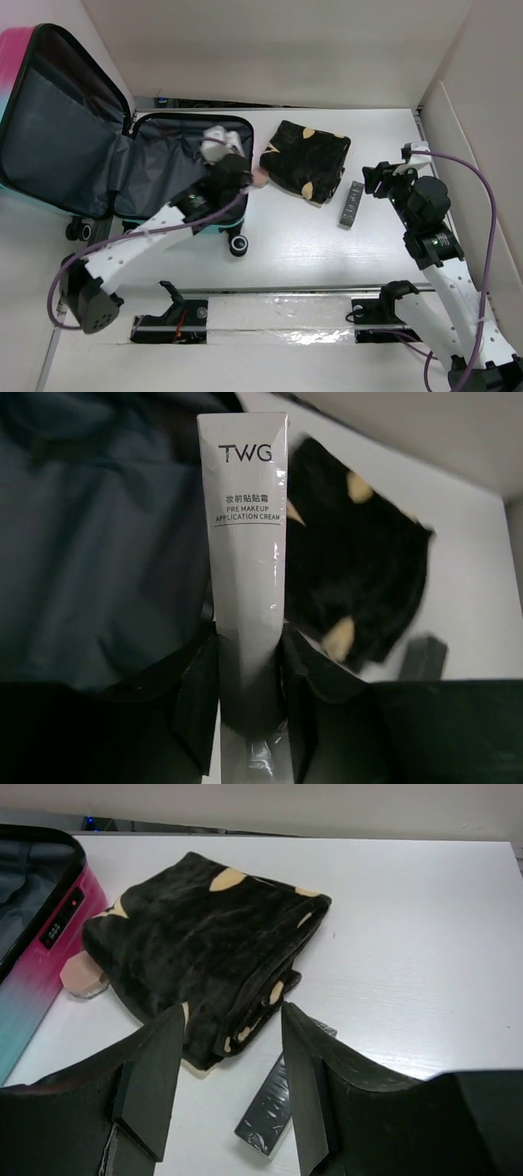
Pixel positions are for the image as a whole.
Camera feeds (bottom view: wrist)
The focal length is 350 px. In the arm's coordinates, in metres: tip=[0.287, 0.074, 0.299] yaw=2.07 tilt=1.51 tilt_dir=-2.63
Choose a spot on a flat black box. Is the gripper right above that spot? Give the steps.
Flat black box: at (279, 1105)
Where the gripper would land: (271, 1129)
Error right in the image ~ 0.009 m
Error up in the image ~ 0.023 m
Image right, in the arm's axes = (cos(yaw), sin(yaw)) = (cos(2.07), sin(2.07)) = (-0.479, 0.878)
Image up, in the arm's axes = (-sin(yaw), cos(yaw)) = (-0.878, -0.479)
Move = error right * image right + error up * image up = 0.009 * (-0.479, 0.878) + 0.023 * (-0.878, -0.479) = (-0.025, -0.003) m
Goal = tip + move = (0.287, 0.074) + (-0.025, -0.003) = (0.262, 0.071) m
Length of the move = sqrt((-0.025)**2 + (-0.003)**2) = 0.025 m
Lined up (within 0.02 m)? 0.025 >= 0.02, so no
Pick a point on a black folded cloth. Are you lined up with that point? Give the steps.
Black folded cloth: at (206, 941)
Where the gripper would land: (271, 1129)
Error right in the image ~ -0.066 m
Error up in the image ~ 0.210 m
Image right, in the arm's axes = (cos(yaw), sin(yaw)) = (cos(2.07), sin(2.07)) = (-0.479, 0.878)
Image up, in the arm's axes = (-sin(yaw), cos(yaw)) = (-0.878, -0.479)
Move = error right * image right + error up * image up = -0.066 * (-0.479, 0.878) + 0.210 * (-0.878, -0.479) = (-0.153, -0.159) m
Goal = tip + move = (0.287, 0.074) + (-0.153, -0.159) = (0.134, -0.085) m
Length of the move = sqrt((-0.153)**2 + (-0.159)**2) = 0.221 m
Lined up (within 0.02 m)? 0.221 >= 0.02, so no
